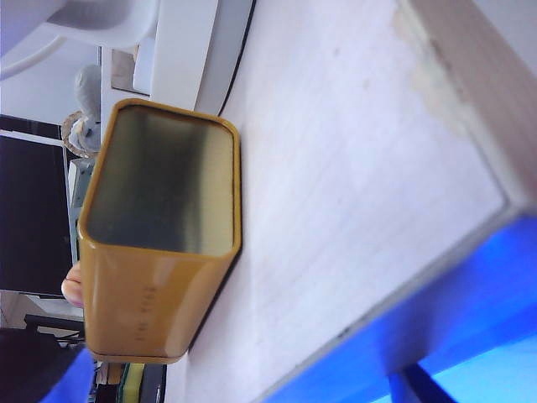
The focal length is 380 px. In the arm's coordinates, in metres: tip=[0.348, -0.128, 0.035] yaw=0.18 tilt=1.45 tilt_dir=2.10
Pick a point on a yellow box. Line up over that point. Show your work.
Yellow box: pixel (159, 222)
Where the gripper would land: (281, 354)
Error right in the image ≈ -0.035 m
Error up in the image ≈ 0.053 m
Image right, in the arm's axes = (cos(yaw), sin(yaw)) = (cos(0.18), sin(0.18)) = (0.984, 0.179)
Image up, in the arm's axes = (-sin(yaw), cos(yaw)) = (-0.179, 0.984)
Move = error right × image right + error up × image up = -0.035 × (0.984, 0.179) + 0.053 × (-0.179, 0.984) = (-0.044, 0.046) m
New position = tip + move = (0.348, -0.128) + (-0.044, 0.046) = (0.304, -0.082) m
Length of the move = √((-0.044)² + 0.046²) = 0.064 m
Lined up before the move (within 0.02 m)? 0.064 ≥ 0.02, so no
